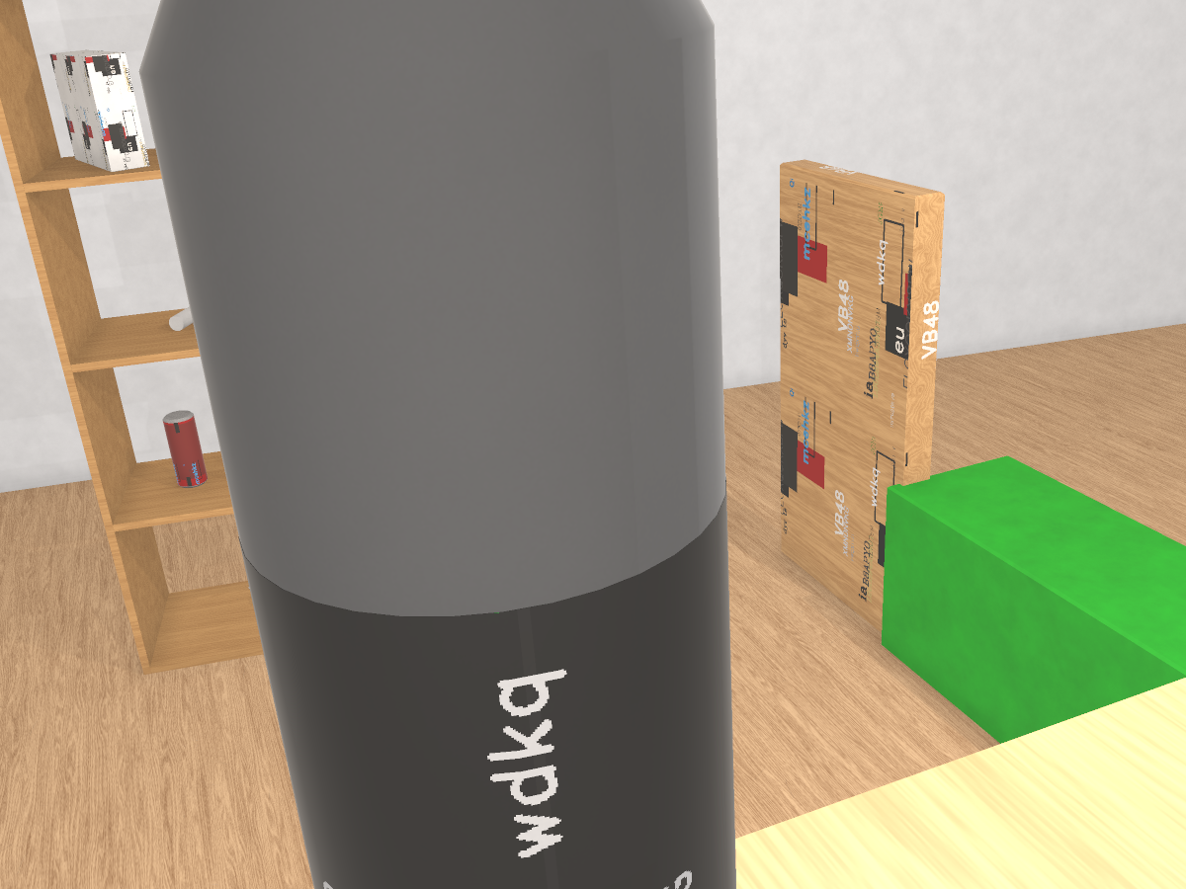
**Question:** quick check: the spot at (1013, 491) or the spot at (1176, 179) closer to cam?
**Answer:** The spot at (1013, 491) is the nearer one.

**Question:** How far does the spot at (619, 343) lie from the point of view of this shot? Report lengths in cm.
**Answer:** I'd estimate 16cm.

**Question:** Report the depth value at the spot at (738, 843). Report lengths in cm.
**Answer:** Roughly 34cm from the viewpoint.

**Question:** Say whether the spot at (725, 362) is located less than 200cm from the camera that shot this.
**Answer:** no

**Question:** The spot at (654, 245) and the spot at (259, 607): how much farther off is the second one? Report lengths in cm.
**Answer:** By about 3cm.

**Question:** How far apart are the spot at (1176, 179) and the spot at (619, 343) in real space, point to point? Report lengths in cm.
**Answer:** The distance is about 357cm.

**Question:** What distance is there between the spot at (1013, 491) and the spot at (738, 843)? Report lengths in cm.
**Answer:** 160cm

